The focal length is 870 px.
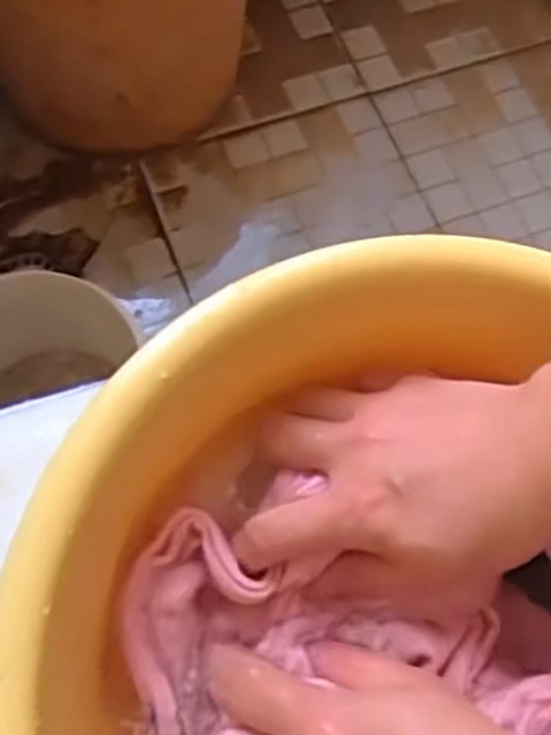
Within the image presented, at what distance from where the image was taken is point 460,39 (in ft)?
3.559

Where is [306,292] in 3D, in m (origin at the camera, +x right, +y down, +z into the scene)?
(0.013, -0.032, 0.367)

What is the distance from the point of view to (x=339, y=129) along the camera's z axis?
40.55 inches

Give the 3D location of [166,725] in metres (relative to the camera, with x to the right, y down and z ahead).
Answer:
(-0.043, 0.141, 0.372)

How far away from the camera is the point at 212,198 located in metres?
0.986

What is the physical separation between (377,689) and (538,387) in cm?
13.5

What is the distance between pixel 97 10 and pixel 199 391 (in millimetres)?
496

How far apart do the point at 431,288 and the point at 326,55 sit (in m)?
0.774

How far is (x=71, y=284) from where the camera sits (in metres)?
0.762

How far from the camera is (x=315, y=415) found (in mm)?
404

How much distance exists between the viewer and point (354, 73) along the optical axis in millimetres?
1064

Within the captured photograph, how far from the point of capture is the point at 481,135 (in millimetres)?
1055

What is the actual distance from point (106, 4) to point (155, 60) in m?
0.105

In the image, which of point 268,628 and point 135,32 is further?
point 135,32

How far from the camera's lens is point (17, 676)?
315 millimetres

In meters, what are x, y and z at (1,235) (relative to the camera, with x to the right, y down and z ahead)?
(-0.300, -0.148, 0.968)

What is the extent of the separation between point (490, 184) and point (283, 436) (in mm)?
740

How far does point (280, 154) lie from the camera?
1.014 meters

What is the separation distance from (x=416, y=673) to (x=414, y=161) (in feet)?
2.529
